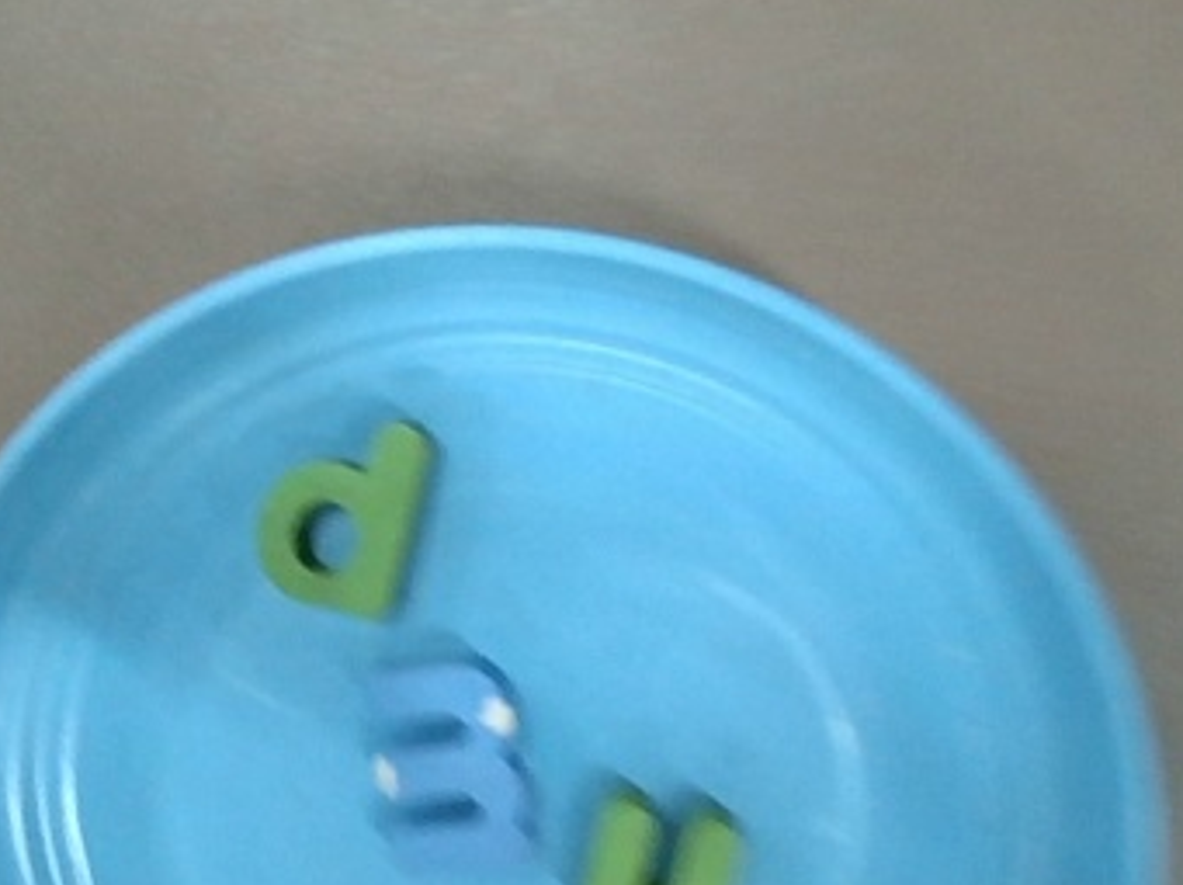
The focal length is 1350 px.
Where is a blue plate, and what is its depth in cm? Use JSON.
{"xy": [764, 588], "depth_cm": 21.6}
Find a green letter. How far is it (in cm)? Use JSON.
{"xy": [379, 491], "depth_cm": 21.6}
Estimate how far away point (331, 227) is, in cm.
21.7
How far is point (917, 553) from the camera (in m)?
0.205
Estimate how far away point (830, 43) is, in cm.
20.2
